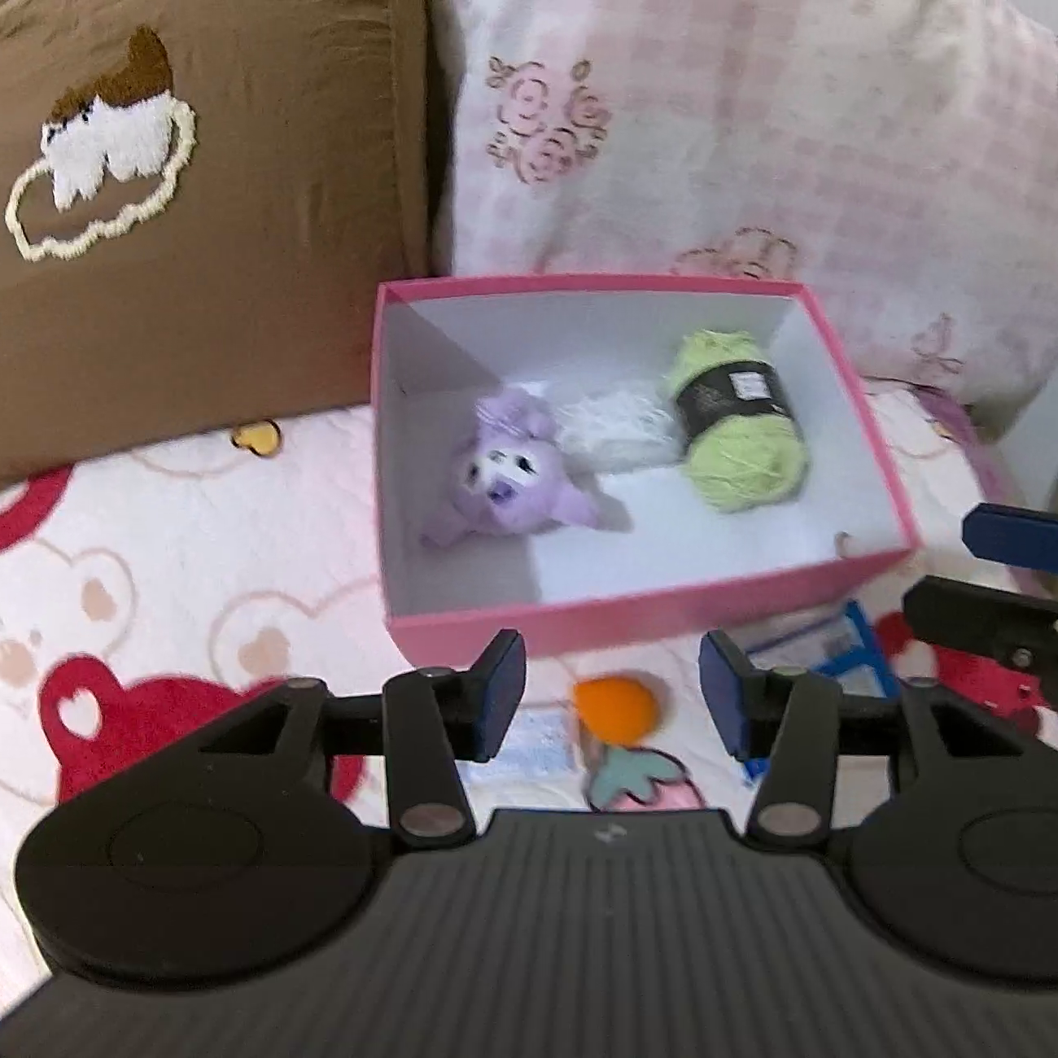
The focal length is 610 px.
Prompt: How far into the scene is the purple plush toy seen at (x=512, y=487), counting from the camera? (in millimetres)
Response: The camera is 352 mm from the purple plush toy seen at (x=512, y=487).

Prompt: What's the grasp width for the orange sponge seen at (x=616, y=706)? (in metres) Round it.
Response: About 0.04 m.

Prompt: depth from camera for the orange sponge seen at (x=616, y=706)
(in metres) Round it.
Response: It's about 0.32 m away.

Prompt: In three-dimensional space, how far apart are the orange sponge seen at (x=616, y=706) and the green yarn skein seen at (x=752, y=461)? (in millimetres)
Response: My estimate is 167 mm.

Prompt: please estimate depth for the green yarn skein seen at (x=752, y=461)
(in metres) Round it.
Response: 0.37 m or so.

